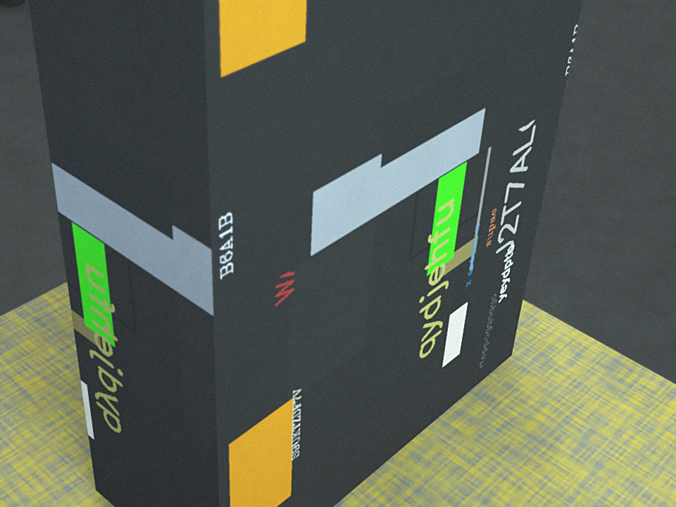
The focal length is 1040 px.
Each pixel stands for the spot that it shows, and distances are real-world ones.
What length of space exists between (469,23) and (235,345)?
101mm

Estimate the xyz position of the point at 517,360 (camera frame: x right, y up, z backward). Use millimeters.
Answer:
(68, -41, -394)

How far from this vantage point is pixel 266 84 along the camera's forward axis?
217mm

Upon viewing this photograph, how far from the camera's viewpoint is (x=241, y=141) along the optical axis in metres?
0.22

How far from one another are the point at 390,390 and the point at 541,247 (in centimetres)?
162.2

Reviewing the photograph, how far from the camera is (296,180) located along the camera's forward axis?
24.0cm

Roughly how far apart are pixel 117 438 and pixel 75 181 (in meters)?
0.09

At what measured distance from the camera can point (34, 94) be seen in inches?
89.56

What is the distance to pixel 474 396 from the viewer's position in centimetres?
37.7

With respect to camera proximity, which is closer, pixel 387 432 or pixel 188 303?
pixel 188 303

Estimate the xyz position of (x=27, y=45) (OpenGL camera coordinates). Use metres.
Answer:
(-0.734, 0.493, -2.463)

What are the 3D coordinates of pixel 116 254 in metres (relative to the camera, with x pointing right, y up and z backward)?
(-0.055, 0.000, -0.257)

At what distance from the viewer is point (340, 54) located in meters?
0.23

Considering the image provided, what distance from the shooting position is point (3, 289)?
5.707 feet

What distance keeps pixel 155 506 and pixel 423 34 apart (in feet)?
0.52

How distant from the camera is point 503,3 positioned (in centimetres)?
27.5

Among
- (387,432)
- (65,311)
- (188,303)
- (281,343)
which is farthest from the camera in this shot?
(65,311)

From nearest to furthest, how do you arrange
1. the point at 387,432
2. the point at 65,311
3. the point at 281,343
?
the point at 281,343 < the point at 387,432 < the point at 65,311

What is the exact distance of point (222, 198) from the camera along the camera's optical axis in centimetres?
22.2

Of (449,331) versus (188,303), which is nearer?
(188,303)

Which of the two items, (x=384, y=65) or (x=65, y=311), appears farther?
(x=65, y=311)

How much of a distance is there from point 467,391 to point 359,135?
0.505 ft

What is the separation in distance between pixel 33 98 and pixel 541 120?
6.848 feet
